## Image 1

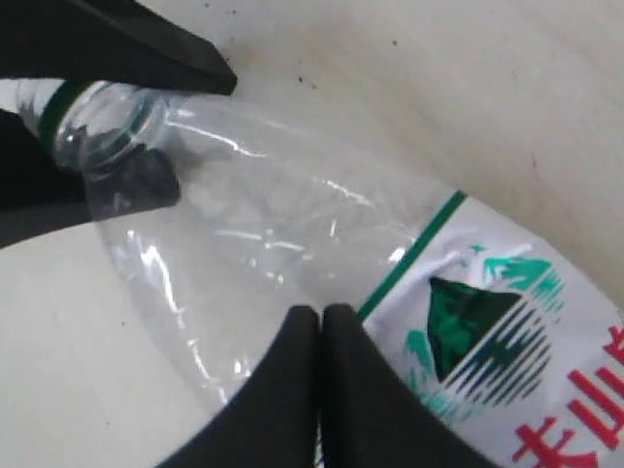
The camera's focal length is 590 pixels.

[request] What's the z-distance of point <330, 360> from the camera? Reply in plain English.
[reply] Its depth is about 10 cm.
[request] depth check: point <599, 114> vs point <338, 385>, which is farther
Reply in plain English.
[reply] Point <599, 114> is more distant.
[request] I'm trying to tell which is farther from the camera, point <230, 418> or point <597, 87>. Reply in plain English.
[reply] That would be point <597, 87>.
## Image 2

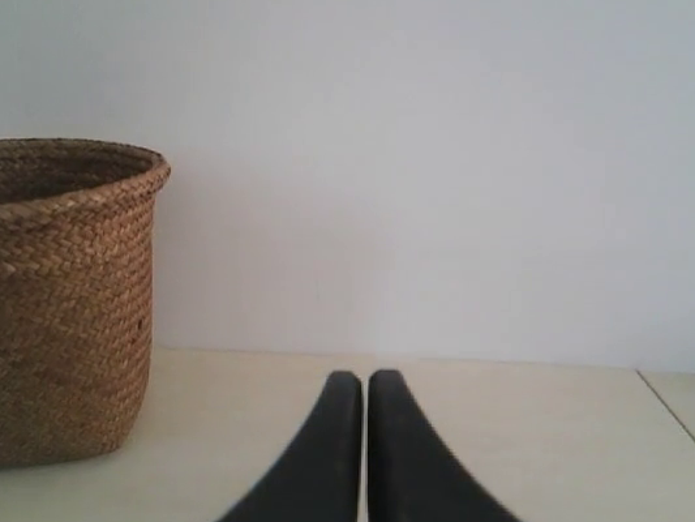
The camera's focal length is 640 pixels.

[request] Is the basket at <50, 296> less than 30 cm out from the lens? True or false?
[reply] False.
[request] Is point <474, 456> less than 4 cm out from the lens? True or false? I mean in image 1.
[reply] False.
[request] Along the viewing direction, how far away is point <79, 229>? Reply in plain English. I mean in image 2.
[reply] Approximately 48 cm.
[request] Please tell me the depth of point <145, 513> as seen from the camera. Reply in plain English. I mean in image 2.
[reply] Approximately 51 cm.
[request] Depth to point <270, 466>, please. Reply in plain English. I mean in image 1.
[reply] It's roughly 7 cm from the lens.
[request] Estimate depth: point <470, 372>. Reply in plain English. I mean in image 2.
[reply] Point <470, 372> sits about 73 cm away.
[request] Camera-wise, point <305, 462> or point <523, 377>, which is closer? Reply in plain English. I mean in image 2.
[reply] Point <305, 462>.
